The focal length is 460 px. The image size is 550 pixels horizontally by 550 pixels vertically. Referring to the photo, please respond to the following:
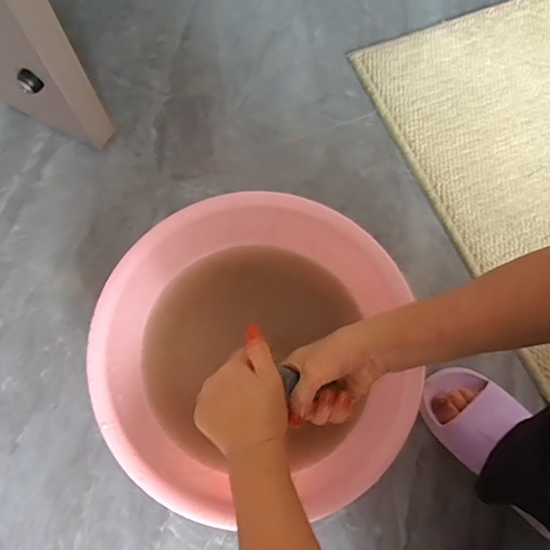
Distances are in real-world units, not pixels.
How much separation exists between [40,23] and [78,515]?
560 millimetres

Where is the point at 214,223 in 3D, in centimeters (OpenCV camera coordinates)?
(-7.5, -6.4, 57.2)

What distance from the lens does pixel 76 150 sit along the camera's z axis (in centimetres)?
71.0

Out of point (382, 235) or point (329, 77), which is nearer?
point (382, 235)

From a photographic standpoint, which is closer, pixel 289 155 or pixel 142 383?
pixel 142 383

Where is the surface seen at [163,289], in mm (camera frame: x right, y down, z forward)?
(-138, 18, 574)

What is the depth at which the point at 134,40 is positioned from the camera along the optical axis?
806 mm

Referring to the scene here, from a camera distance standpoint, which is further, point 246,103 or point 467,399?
point 246,103

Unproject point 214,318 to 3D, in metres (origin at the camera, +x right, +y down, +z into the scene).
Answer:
(-0.078, 0.057, 0.606)

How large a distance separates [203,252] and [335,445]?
285mm

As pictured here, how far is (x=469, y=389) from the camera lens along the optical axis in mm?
597

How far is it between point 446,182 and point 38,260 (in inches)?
24.03

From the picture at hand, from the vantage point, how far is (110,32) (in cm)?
81.4

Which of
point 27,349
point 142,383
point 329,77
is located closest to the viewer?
point 142,383

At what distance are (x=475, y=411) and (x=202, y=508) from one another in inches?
13.82

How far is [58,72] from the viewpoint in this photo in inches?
21.92

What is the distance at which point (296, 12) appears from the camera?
0.800 meters

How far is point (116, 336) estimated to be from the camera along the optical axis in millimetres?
536

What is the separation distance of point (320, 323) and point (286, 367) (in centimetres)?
18.3

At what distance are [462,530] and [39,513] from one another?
0.516m

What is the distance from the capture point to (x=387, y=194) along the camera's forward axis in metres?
0.701

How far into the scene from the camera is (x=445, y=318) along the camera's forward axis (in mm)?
397

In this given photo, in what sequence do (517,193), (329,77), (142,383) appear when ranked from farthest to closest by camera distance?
(329,77)
(517,193)
(142,383)
